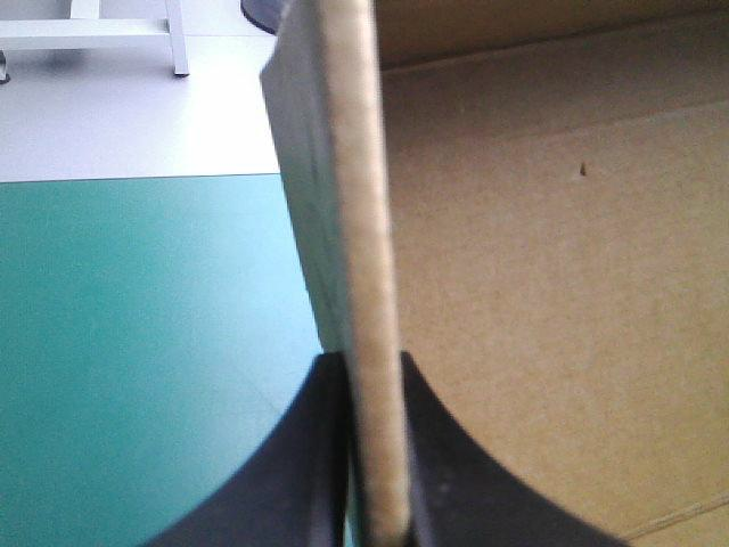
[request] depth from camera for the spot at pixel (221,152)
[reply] The spot at pixel (221,152) lies at roughly 129.8 centimeters from the camera.
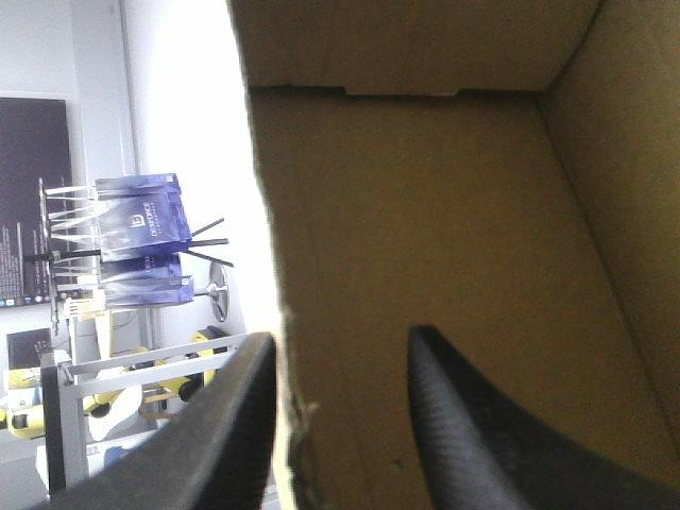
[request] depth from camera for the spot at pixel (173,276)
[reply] The spot at pixel (173,276) lies at roughly 219.3 centimeters from the camera.
